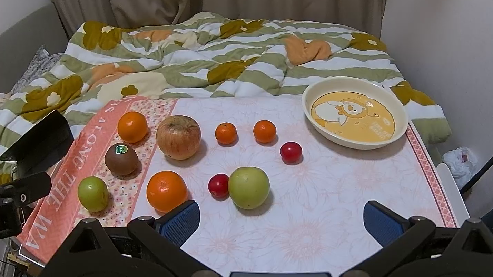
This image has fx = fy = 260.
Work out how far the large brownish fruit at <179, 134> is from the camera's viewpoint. Around 14.0 inches.
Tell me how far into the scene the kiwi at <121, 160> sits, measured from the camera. I'd say 13.6 inches.
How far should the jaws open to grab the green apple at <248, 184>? Just about 2.0 inches.
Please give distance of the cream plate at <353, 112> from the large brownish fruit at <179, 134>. Around 12.5 inches.
